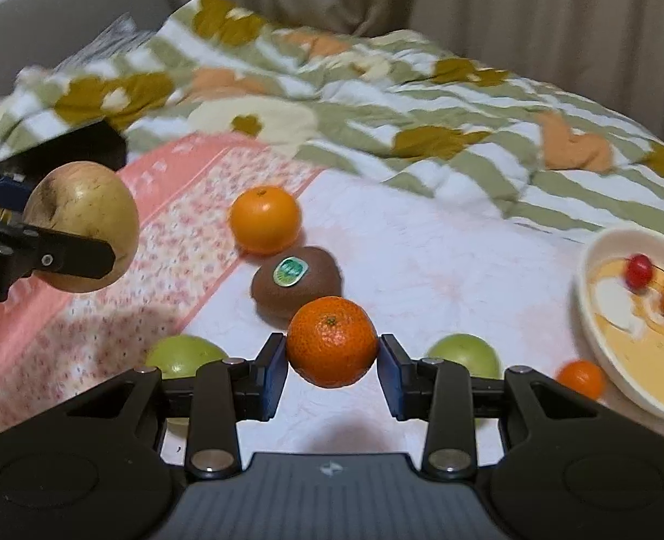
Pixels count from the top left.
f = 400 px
Q: How far from the surface at (403,71) is the surface at (396,234)? Measure in cm.
A: 84.7 centimetres.
Q: In terms of depth, which comes first from the camera: the surface at (403,71) or the surface at (407,31)?
A: The surface at (403,71).
Q: distance camera the surface at (387,29)
Measure in cm.
A: 124.3 centimetres.
Q: Is the surface at (396,234) or the surface at (62,484) the nearer one?
A: The surface at (62,484).
